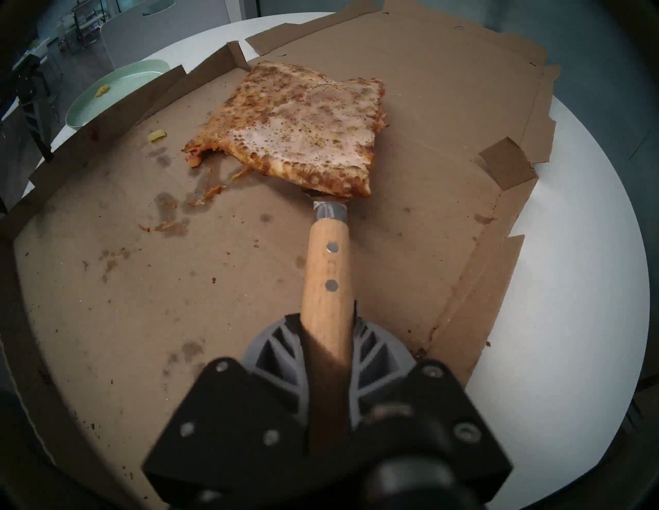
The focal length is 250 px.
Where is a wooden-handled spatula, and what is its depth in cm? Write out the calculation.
Pixel: (328, 270)
Endpoints: (303, 330), (352, 331)
Apparent span = √((352 - 303)² + (331 - 330)²) = 49 px
Physical span ≈ 1.9 cm
Distance = focal length × physical span / apparent span = 250 × 1.9 / 49 = 9.7 cm
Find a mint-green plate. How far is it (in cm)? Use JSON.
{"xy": [118, 86], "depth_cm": 34.5}
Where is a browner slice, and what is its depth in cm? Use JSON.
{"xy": [256, 95], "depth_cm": 28.7}
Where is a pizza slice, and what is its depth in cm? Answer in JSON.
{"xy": [313, 139], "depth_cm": 17.8}
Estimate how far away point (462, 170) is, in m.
0.25
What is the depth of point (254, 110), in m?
0.27
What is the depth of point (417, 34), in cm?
43.2
